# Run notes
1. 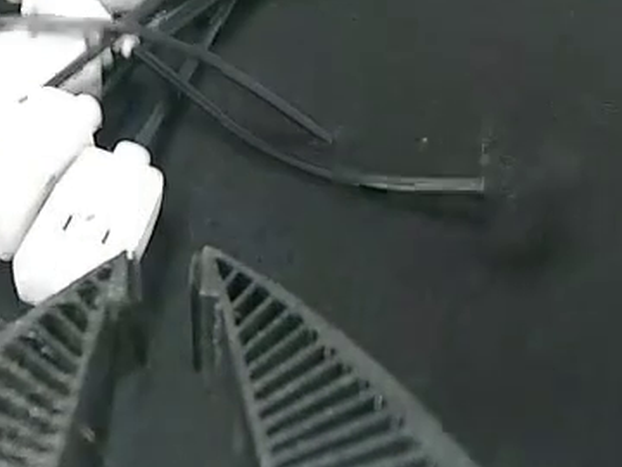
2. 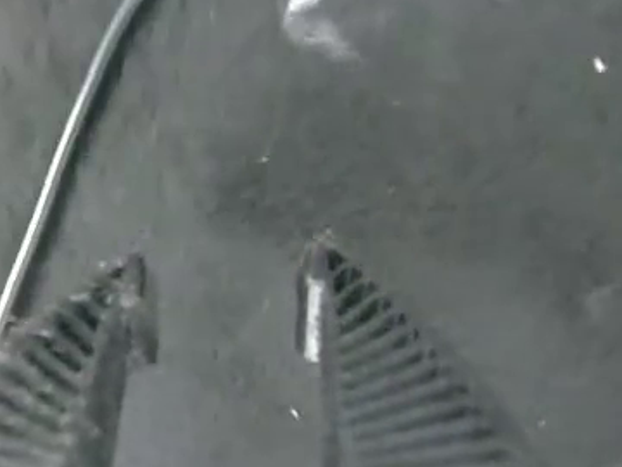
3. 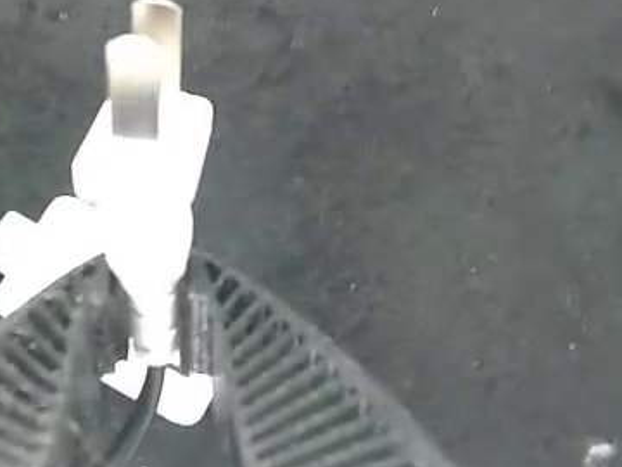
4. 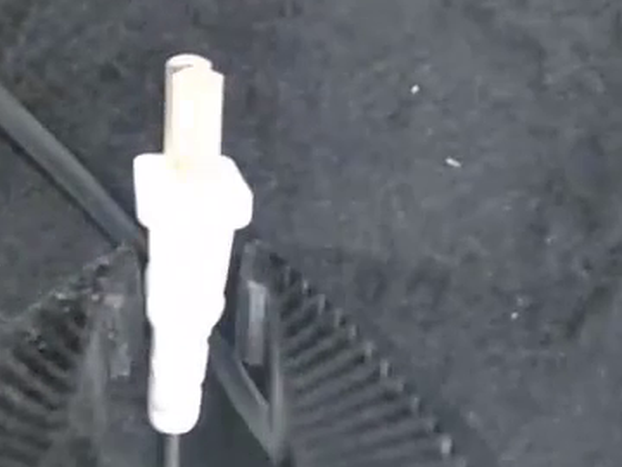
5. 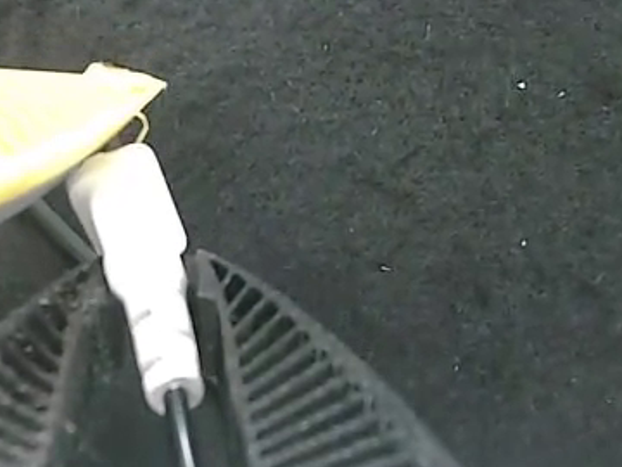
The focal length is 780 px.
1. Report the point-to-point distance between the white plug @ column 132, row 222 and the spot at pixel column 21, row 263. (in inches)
3.3
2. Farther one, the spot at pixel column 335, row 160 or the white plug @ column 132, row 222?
spot at pixel column 335, row 160
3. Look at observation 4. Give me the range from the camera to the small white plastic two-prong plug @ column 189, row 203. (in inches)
4.2
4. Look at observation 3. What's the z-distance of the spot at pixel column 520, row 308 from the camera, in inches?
8.1
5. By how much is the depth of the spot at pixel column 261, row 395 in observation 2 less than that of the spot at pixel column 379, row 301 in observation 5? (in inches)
1.9
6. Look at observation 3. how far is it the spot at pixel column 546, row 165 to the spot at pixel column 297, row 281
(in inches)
2.9
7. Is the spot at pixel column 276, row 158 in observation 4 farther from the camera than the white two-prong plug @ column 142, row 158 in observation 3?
Yes.
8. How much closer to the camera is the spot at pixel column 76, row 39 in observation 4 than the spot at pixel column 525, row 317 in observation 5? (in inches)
3.9
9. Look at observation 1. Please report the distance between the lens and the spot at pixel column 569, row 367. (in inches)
9.8
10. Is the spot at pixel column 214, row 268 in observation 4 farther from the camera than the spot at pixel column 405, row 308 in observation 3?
No.
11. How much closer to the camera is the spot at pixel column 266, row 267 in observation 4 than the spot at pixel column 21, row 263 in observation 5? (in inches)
2.7
